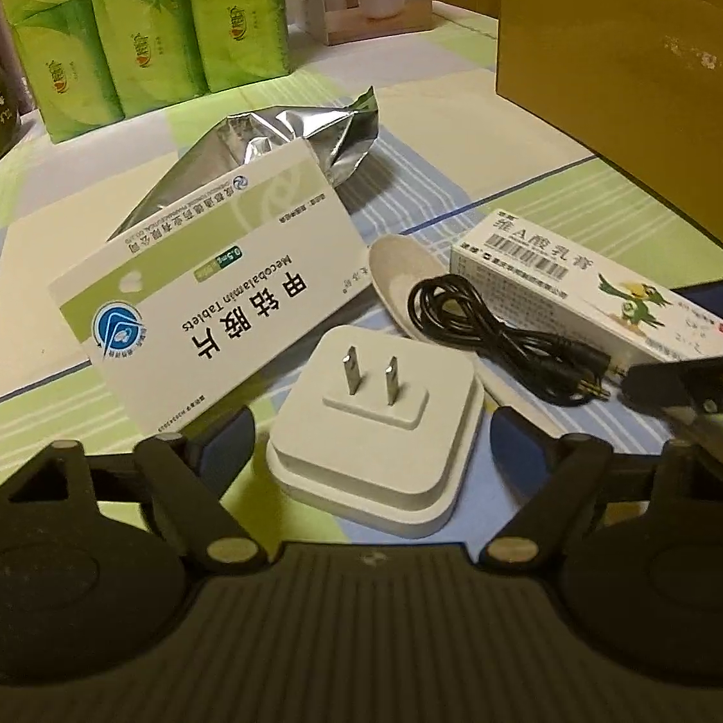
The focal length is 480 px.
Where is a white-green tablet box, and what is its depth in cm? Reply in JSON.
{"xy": [216, 300], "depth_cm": 16.8}
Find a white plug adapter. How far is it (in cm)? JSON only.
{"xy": [376, 435], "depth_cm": 13.7}
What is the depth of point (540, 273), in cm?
18.3
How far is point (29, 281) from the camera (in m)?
0.234
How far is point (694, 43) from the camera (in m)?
0.185
